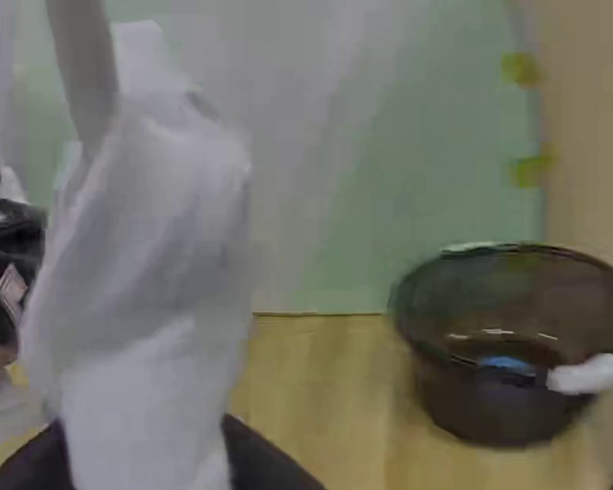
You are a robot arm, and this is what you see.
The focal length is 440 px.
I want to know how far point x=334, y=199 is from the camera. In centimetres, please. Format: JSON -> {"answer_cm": 86}
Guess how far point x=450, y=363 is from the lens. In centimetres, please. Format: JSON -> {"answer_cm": 49}
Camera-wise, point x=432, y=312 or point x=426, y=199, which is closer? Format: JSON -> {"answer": "point x=432, y=312"}
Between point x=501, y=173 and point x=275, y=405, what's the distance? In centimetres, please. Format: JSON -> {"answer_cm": 57}
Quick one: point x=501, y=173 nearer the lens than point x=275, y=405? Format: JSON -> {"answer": false}
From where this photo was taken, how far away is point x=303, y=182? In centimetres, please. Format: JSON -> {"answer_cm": 86}
